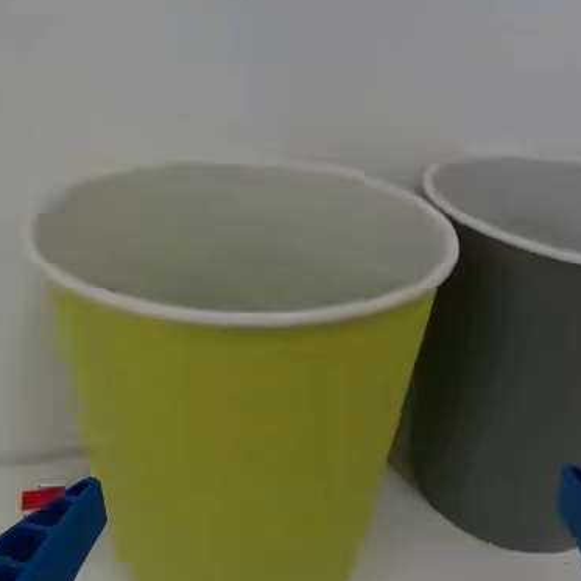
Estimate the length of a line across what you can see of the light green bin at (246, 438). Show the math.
True size ≈ 26.0 cm
Edges: (132, 575), (269, 166)
Size in pixels = sqrt((269 - 132)^2 + (575 - 166)^2) = 431 px
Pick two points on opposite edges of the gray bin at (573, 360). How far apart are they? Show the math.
True size ≈ 28.1 cm
Edges: (552, 552), (571, 163)
Size in pixels = sqrt((571 - 552)^2 + (552 - 163)^2) = 389 px
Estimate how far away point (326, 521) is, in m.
0.313
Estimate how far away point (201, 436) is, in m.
0.257
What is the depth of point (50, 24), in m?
0.332
